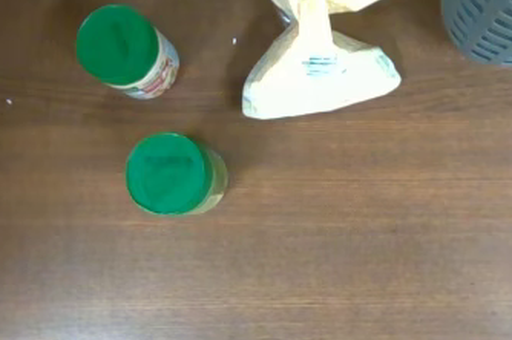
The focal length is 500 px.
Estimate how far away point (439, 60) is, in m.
0.459
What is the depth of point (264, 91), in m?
0.436
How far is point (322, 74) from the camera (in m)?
0.423
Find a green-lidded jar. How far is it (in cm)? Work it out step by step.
Pixel: (175, 167)
Endpoints: (177, 134), (177, 215)
Size in pixels = 215 - 134 = 81 px
Actual size ≈ 6.3 cm
Depth = focal length × actual size / size in pixels = 500 × 6.3 / 81 = 38.9 cm
